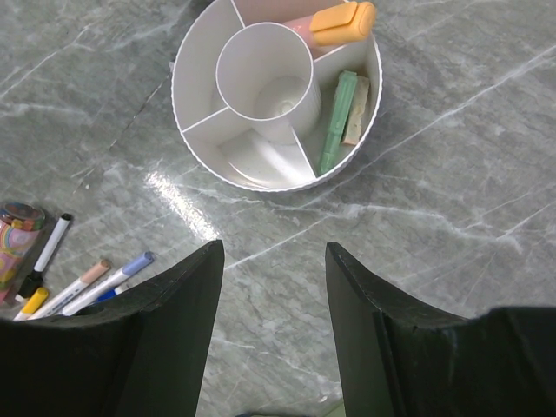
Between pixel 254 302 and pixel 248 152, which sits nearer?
pixel 248 152

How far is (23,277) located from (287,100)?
35.6 centimetres

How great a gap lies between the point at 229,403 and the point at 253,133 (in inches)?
10.70

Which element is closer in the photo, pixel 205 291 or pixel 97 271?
pixel 205 291

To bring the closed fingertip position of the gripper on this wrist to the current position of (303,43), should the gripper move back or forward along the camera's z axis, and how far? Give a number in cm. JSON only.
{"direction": "forward", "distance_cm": 5.9}

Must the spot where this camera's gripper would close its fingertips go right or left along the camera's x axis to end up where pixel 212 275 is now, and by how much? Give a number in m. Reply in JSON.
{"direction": "left", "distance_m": 0.022}

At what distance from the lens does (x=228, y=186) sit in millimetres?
342

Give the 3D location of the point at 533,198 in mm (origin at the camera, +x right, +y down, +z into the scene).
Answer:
(218, -7, 296)

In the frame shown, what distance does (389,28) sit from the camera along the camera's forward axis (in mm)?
313

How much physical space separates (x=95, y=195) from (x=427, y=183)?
339 mm

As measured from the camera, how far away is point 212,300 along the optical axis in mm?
130

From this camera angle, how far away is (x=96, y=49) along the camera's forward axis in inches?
14.31

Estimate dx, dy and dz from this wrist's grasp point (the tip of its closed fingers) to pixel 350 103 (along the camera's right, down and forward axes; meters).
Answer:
(0.056, -0.098, 0.113)

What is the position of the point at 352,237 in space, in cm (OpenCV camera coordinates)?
(6.4, 2.9, 32.3)

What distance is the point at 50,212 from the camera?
1.238ft

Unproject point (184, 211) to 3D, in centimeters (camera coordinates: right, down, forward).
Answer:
(-10.2, 0.5, 35.0)

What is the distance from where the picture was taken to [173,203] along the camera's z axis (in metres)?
0.352

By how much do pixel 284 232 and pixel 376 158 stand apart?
11.1 centimetres

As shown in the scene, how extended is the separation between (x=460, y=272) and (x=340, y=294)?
24.8 cm

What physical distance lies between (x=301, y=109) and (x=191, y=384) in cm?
17.4

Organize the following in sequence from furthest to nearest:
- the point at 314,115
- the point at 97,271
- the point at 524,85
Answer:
the point at 97,271 > the point at 524,85 > the point at 314,115

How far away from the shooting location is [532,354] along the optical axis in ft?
0.101

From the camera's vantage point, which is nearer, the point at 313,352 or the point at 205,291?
the point at 205,291

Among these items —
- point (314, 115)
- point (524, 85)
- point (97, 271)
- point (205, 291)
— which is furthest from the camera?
point (97, 271)

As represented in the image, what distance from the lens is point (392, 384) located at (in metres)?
0.061

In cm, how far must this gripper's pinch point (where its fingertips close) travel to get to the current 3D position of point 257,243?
19.1

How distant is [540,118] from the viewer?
0.293 m
